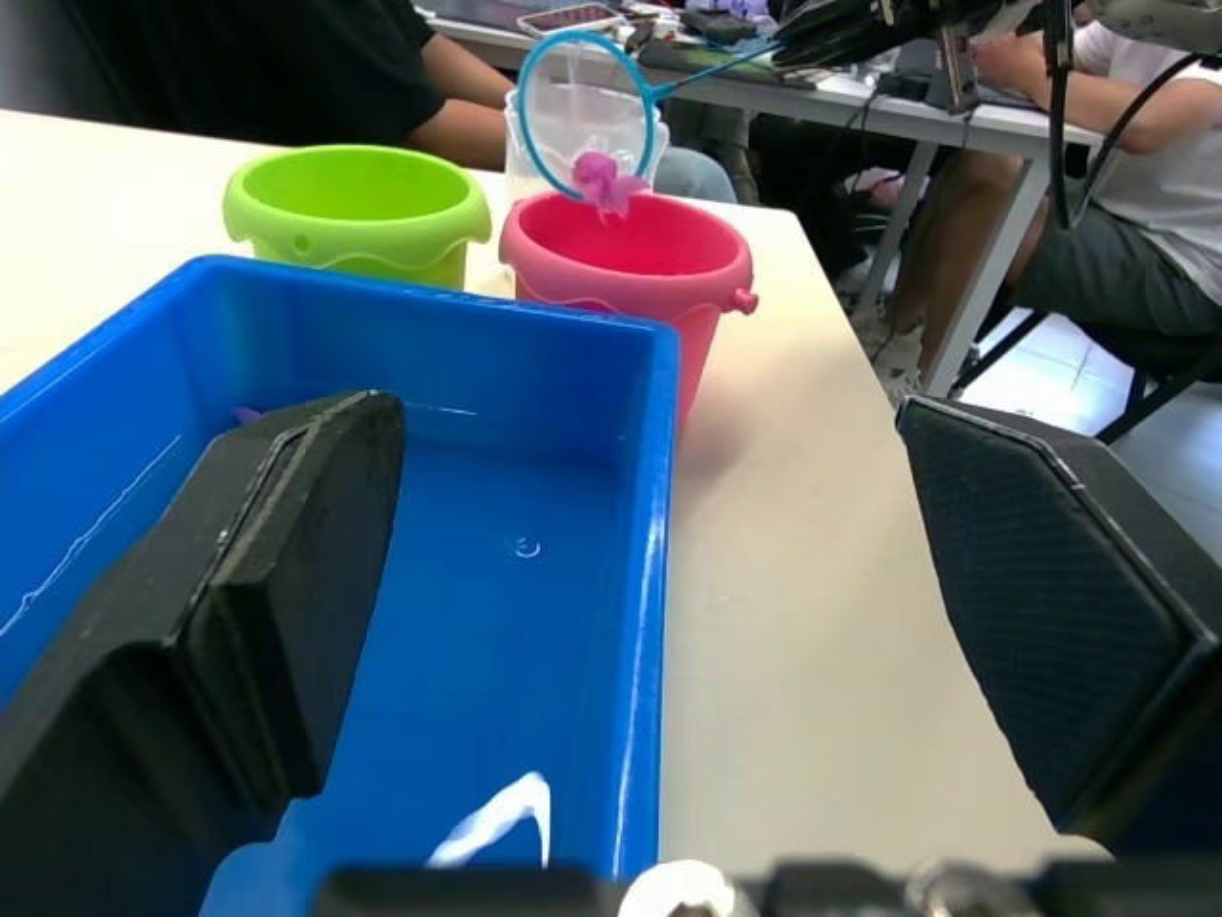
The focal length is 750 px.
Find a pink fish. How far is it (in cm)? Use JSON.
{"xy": [600, 182], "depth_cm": 34.5}
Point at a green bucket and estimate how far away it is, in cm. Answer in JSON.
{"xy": [358, 201], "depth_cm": 37.7}
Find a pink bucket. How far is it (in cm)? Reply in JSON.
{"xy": [646, 258], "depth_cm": 36.9}
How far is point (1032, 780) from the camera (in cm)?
7.2
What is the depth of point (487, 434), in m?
0.308
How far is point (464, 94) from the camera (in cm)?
101.9
